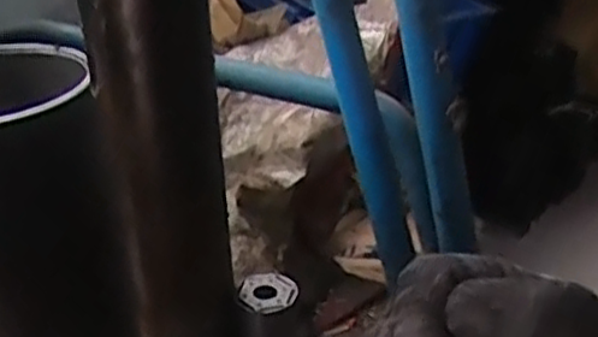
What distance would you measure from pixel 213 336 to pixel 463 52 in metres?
1.015

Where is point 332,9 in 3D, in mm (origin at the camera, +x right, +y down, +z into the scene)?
(22, -103, 542)

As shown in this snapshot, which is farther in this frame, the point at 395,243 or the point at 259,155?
the point at 259,155

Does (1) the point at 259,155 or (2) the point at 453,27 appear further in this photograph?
(2) the point at 453,27

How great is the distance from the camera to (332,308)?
0.734m

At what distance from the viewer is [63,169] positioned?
516 millimetres

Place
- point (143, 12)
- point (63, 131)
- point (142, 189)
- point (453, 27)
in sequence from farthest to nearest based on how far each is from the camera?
point (453, 27), point (63, 131), point (142, 189), point (143, 12)

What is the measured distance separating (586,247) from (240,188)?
40.02 inches

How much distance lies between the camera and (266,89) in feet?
2.175

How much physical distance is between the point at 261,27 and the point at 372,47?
12.5cm

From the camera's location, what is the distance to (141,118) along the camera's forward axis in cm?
41.7

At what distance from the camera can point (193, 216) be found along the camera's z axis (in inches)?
17.79

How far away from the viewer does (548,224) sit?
5.214 ft

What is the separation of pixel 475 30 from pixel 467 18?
0.158 feet

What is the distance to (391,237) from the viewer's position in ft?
2.017

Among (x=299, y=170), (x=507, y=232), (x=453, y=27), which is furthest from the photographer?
(x=507, y=232)

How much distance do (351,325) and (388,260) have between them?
115 millimetres

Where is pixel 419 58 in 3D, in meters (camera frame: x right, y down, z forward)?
(0.074, -0.068, 0.519)

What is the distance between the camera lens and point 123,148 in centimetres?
42.7

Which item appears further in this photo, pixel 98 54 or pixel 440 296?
pixel 98 54

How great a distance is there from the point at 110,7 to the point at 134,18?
0.040ft

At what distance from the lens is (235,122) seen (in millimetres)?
782

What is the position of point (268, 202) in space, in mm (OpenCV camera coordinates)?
(-26, 29, 711)
